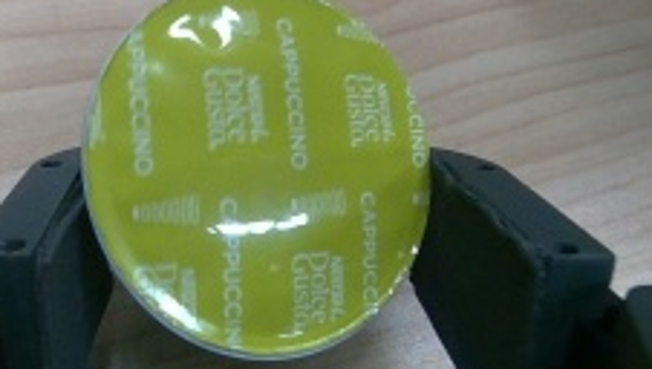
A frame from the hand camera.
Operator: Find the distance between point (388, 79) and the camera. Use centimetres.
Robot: 9.0 centimeters
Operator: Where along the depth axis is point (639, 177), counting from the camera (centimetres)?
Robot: 15.3 centimeters
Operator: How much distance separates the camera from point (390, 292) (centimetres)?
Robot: 8.5 centimeters
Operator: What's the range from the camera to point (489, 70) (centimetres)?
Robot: 15.7 centimeters
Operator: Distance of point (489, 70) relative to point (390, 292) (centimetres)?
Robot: 8.8 centimeters
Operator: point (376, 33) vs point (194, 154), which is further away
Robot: Point (376, 33)
